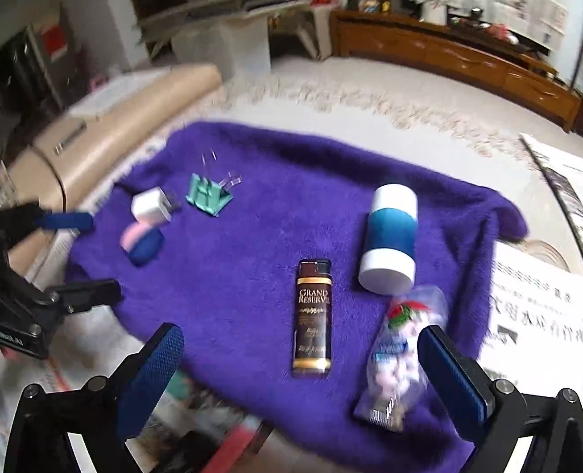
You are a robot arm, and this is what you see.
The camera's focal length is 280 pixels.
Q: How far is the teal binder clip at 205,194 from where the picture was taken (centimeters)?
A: 24.2 cm.
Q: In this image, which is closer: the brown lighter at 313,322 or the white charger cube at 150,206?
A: The brown lighter.
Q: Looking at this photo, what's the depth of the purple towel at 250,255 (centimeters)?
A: 21.0 cm.
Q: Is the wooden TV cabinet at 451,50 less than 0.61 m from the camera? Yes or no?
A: No.
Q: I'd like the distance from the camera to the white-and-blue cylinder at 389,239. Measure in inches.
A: 6.5 in.
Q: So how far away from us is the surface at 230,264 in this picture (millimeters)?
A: 207 mm.
